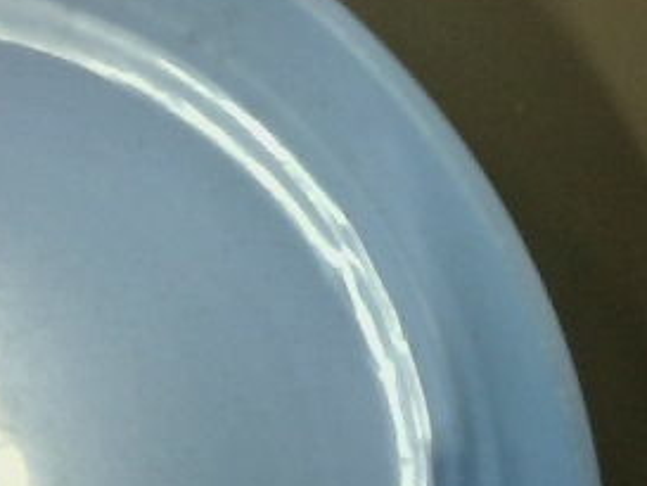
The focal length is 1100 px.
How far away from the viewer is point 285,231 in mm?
153

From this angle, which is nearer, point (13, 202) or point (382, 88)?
point (382, 88)

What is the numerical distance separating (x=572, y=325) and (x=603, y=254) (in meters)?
0.011

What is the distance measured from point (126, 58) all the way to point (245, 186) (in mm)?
23

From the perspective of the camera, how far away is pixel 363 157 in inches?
5.67

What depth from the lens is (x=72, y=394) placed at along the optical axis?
0.537 ft

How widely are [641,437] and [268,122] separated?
0.228 ft

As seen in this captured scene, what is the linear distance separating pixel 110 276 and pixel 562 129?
0.067 metres

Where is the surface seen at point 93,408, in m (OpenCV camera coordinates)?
(-0.033, 0.024, 0.164)

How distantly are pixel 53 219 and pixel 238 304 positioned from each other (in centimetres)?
2.8

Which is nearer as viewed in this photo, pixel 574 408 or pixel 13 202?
pixel 574 408

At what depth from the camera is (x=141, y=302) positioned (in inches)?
6.26

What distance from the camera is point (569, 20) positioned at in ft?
0.481

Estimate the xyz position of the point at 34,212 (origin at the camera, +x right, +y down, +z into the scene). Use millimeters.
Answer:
(-40, -4, 158)

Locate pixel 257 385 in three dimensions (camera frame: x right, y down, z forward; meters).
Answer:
(-0.009, 0.020, 0.159)

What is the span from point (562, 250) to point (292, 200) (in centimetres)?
3.9

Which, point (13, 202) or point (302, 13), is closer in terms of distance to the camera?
point (302, 13)

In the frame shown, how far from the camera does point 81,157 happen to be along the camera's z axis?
156 mm

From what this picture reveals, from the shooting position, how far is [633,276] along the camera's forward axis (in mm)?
152

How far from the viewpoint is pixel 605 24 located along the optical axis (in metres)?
0.146

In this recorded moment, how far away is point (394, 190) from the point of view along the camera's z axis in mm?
144
